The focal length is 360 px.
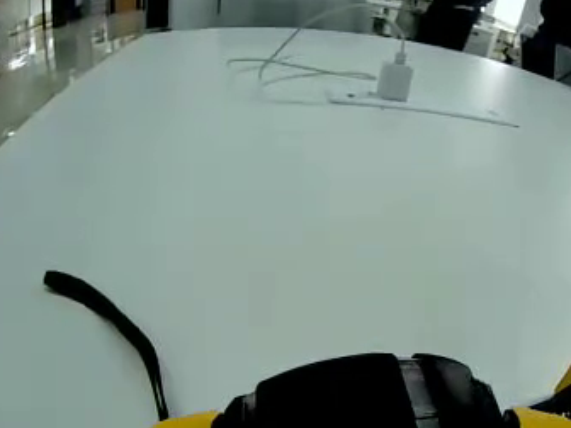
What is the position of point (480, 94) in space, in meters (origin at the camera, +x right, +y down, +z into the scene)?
(0.358, -0.244, 0.592)

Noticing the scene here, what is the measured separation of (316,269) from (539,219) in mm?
226

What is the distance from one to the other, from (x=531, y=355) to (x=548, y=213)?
0.620 feet

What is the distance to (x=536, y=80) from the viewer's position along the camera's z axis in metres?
0.885

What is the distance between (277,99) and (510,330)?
1.277ft

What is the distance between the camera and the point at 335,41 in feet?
2.708

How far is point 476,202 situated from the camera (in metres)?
0.291

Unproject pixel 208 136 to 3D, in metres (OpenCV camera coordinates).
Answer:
(-0.083, -0.081, 0.367)

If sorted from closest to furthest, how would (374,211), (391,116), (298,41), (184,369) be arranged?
(184,369)
(374,211)
(391,116)
(298,41)

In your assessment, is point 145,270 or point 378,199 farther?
point 378,199

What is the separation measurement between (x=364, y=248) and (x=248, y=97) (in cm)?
30.7

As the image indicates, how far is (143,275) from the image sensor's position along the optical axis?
21.9 centimetres

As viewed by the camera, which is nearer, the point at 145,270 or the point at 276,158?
the point at 145,270

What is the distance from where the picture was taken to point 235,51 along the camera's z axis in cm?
69.4

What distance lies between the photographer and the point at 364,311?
200 mm

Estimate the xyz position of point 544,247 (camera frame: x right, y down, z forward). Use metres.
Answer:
(0.218, 0.024, 0.247)

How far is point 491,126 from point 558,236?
26.4 cm

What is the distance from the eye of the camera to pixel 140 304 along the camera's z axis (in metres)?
0.201

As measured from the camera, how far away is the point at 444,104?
0.497 meters

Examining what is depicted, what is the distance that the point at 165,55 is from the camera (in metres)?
0.683

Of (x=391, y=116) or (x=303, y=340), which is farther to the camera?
(x=391, y=116)

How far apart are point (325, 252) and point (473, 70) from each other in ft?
2.593

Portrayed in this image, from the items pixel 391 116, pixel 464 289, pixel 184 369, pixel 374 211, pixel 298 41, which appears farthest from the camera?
pixel 298 41
